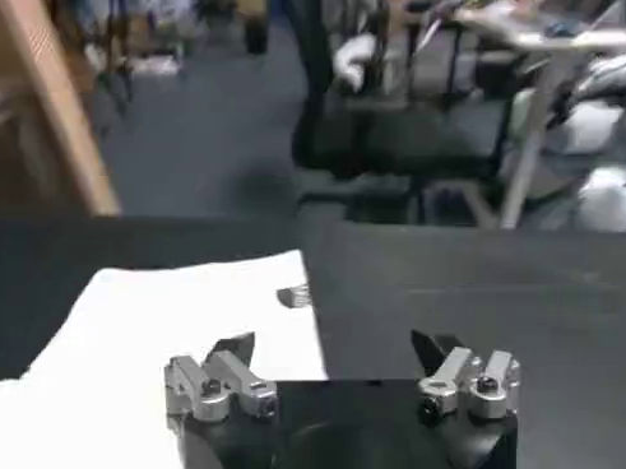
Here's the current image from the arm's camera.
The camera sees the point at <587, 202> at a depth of 157.6 centimetres.
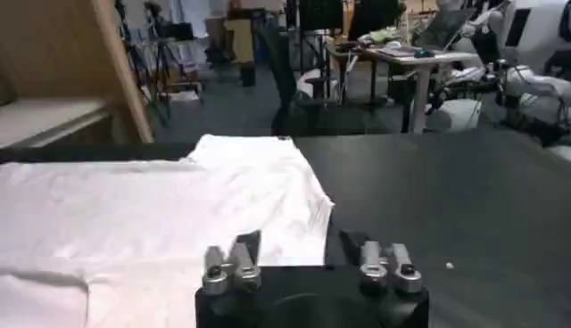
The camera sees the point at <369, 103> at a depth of 339.7 centimetres.
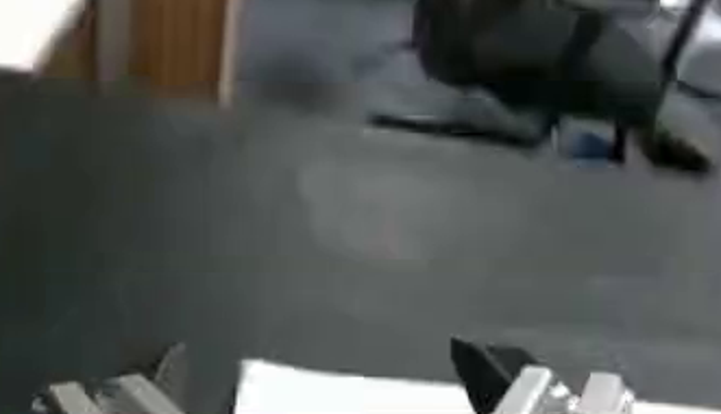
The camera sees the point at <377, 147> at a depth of 46.8 centimetres.
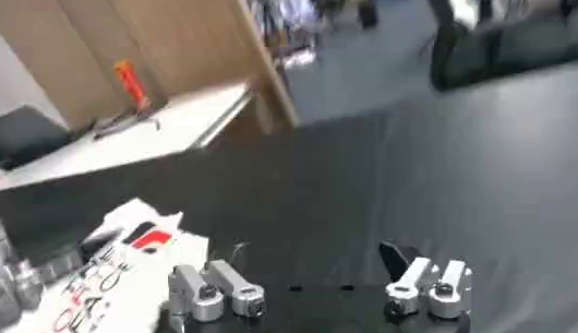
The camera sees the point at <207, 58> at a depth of 156.9 centimetres.
